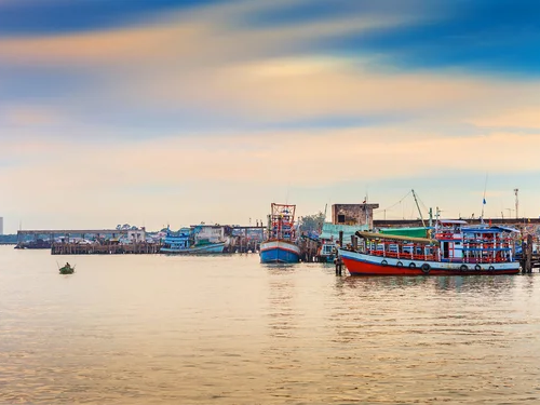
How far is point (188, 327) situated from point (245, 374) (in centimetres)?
1382

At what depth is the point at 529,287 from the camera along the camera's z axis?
7189 cm

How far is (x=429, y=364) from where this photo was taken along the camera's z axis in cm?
3224

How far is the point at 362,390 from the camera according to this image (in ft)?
91.8

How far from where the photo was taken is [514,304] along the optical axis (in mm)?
56290

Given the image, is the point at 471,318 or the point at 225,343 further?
the point at 471,318

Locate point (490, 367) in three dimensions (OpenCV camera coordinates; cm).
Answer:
(794, 595, 3163)

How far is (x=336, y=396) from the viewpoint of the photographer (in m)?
27.2

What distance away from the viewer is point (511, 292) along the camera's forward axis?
66.8 metres

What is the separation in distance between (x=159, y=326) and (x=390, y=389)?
19.4 meters

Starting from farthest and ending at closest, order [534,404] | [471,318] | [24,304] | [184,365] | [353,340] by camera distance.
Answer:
1. [24,304]
2. [471,318]
3. [353,340]
4. [184,365]
5. [534,404]

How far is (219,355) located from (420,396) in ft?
33.2

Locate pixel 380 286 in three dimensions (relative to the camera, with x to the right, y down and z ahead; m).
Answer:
(9.21, 7.02, 72.99)

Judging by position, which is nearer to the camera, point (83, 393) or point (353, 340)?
point (83, 393)

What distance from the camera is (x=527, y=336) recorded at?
39.8 meters

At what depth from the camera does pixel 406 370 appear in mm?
31075

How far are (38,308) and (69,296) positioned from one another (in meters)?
11.0

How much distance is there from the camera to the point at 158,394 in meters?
27.6

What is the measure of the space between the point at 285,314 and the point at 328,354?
16011mm

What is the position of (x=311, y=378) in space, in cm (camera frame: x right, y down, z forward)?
(143, 605, 3006)

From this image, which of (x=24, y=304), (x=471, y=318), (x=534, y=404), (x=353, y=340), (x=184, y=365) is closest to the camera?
(x=534, y=404)

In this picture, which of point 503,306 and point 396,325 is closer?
point 396,325

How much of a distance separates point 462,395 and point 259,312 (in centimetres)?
2632
